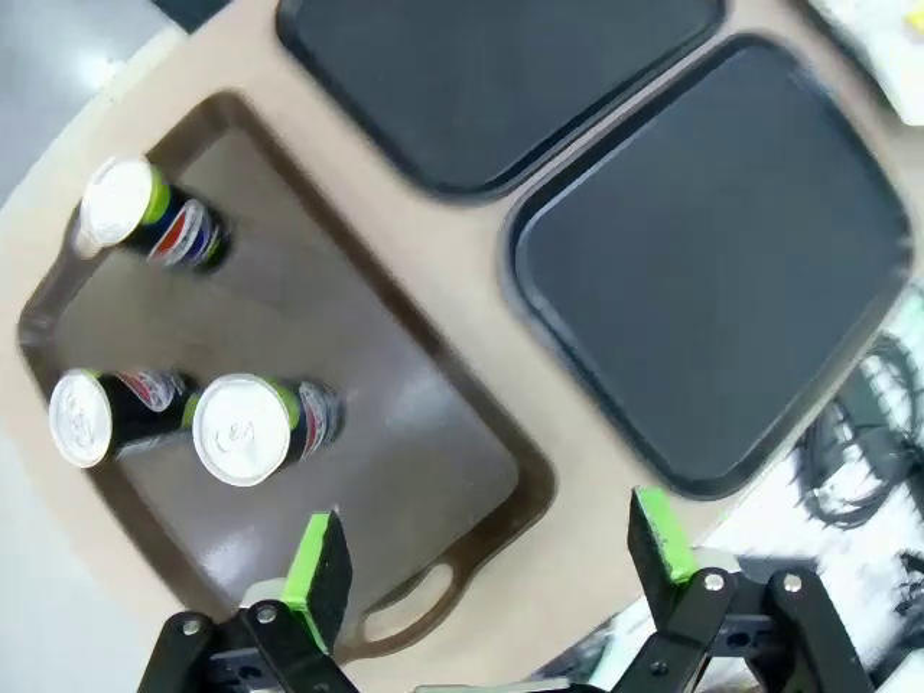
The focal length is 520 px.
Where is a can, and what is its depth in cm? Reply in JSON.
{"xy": [257, 425], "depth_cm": 23.1}
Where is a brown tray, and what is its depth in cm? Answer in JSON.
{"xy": [430, 475], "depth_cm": 35.2}
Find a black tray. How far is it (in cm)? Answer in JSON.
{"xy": [711, 263], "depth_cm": 35.1}
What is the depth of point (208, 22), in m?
0.34
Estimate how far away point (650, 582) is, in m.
0.11
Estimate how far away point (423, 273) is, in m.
0.35
